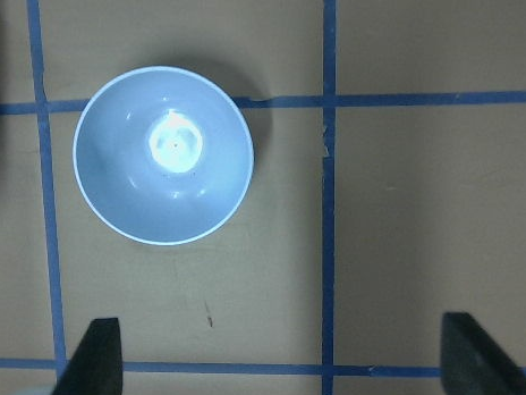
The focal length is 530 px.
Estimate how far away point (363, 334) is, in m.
0.453
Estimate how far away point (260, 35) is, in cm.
42.1
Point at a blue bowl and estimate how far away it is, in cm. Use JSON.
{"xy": [163, 148], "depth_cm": 43.8}
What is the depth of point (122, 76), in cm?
38.3
